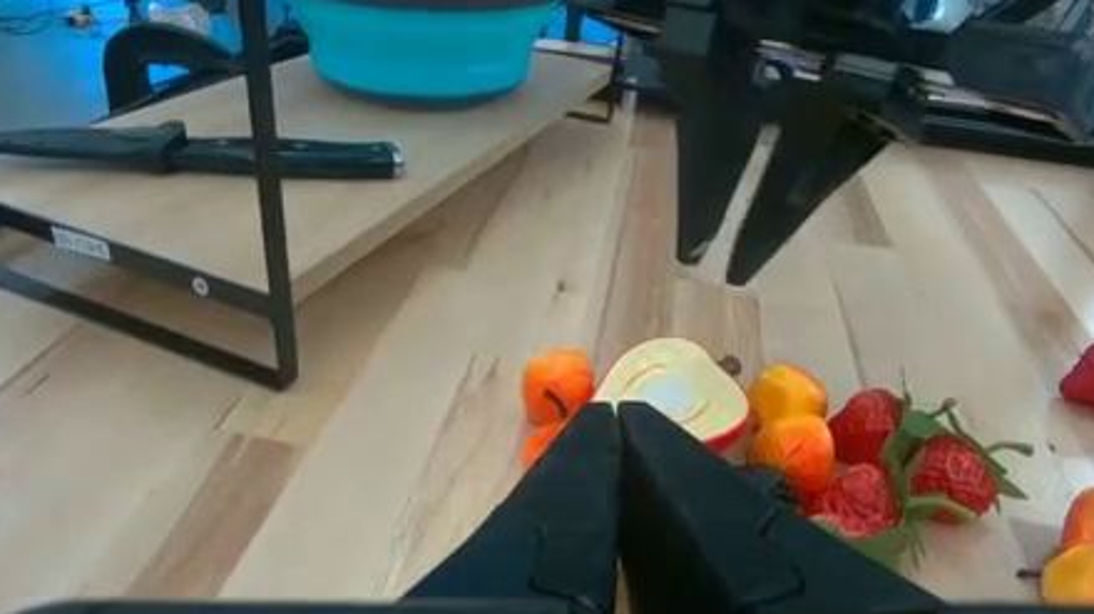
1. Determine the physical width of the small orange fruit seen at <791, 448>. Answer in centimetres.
About 2.8 centimetres.
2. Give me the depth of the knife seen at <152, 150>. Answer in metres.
About 0.395 metres.
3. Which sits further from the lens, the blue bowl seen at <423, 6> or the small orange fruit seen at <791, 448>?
The blue bowl.
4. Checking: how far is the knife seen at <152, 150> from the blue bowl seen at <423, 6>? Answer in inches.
About 6.4 inches.
